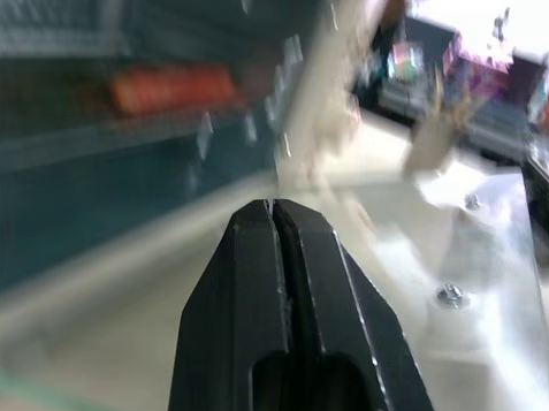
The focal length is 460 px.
Checking: how far is point (173, 120) from my camera right now? Roughly is fine.
Answer:
Looks like 32 cm.
distance from point (330, 297) to point (173, 120)? Roughly is fine.
Answer:
Around 28 cm.
depth of point (323, 86)
Roughly is fine.
Answer:
38 cm, roughly.
Need depth of point (280, 165) from the camera. Roughly is fine.
Answer:
Looks like 41 cm.
does the camera sit more than 15 cm from point (165, 120)
Answer:
Yes.
Report the depth value at point (212, 286). Roughly is fine.
Answer:
About 7 cm.
